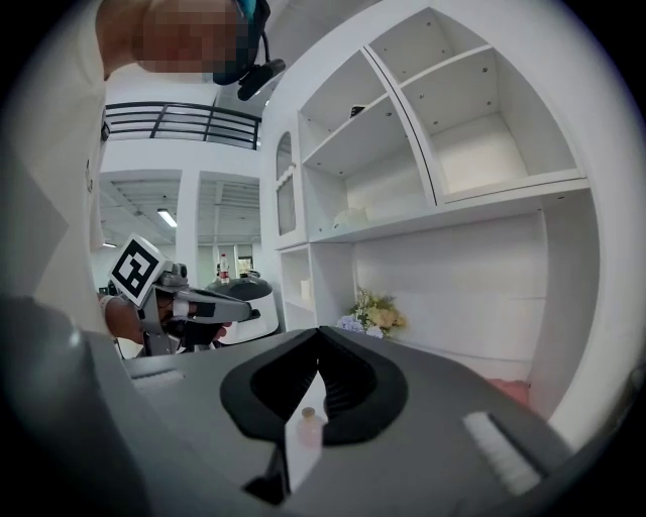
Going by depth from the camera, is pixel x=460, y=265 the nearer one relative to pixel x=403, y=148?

Yes

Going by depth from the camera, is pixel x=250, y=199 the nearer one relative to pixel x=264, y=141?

No

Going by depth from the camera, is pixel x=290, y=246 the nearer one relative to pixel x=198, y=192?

Yes

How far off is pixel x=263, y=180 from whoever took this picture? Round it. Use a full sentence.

Measured from the camera, pixel x=263, y=180 is 6 feet away.

